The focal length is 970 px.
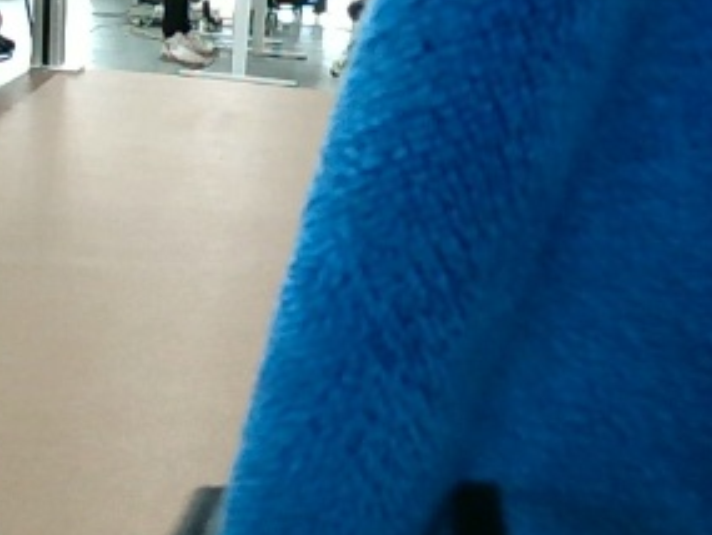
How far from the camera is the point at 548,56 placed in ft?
0.392

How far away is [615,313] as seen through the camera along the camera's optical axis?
0.482 ft

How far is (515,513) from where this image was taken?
0.506ft

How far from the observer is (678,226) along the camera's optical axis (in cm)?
14.1

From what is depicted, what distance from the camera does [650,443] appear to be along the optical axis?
0.485 ft

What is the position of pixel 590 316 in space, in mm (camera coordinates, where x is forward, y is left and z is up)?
(148, -36, -7)

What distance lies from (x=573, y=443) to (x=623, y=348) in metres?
0.017

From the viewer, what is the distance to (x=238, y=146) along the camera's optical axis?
1109 mm

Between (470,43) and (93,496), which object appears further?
(93,496)

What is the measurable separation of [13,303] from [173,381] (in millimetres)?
151

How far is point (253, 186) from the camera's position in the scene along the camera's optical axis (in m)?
0.965

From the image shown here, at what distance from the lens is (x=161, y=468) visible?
1.627 ft

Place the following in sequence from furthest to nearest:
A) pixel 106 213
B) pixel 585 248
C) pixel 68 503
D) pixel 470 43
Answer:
pixel 106 213 > pixel 68 503 > pixel 585 248 > pixel 470 43

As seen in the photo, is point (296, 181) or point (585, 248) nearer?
point (585, 248)

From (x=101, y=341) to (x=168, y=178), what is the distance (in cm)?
36.9

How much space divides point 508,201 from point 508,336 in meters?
0.023

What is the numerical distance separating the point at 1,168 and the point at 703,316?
0.886 m

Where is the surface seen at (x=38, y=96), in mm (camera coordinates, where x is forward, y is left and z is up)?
(1237, 402, 219)

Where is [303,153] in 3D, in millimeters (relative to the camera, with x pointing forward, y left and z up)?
(1103, 59, 131)

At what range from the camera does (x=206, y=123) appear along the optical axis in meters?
1.200

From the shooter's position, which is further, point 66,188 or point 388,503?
point 66,188

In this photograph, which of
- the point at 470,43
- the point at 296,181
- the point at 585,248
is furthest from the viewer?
the point at 296,181

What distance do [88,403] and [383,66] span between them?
463 mm
